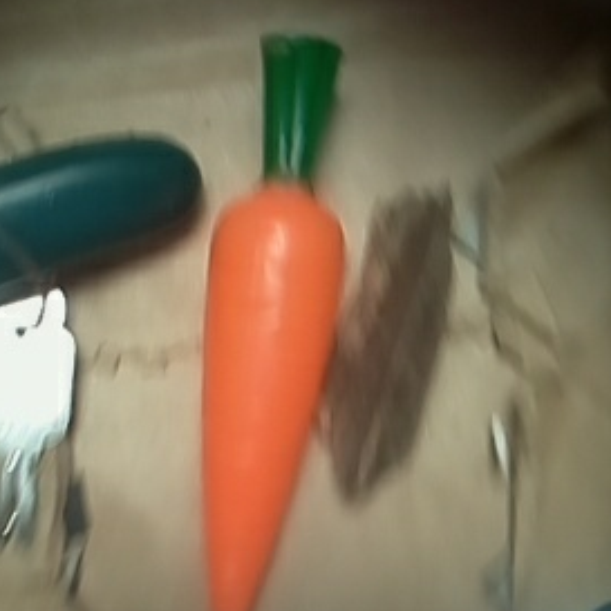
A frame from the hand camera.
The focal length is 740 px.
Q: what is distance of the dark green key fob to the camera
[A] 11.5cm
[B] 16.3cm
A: B
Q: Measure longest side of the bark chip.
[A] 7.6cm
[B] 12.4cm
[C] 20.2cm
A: A
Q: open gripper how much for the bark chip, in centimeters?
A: 2.4cm
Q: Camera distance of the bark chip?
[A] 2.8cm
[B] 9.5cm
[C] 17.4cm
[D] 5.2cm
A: C
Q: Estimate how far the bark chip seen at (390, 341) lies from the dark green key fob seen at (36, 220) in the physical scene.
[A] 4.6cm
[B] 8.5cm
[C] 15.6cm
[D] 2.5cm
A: B
